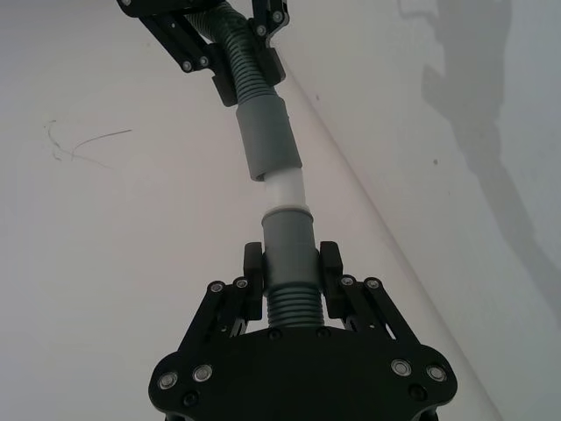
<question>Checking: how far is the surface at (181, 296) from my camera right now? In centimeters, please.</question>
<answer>About 50.4 cm.</answer>
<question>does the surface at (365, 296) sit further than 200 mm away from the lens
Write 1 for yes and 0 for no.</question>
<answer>0</answer>
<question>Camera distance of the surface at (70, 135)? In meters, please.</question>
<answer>About 0.597 m.</answer>
